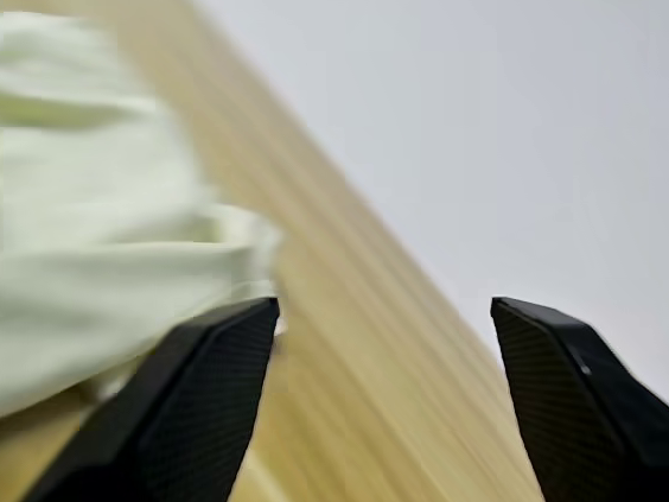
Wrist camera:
How far does the camera sit from the point at (613, 414) in centimetres? Roughly is fine.
5 centimeters

What's the camera depth reading for the point at (229, 481) in centimetres? Roughly is fine.
7 centimeters

Measure the point at (406, 124) to the point at (470, 226), straight line. In centimetres, please. Roughly is fine.
18 centimeters

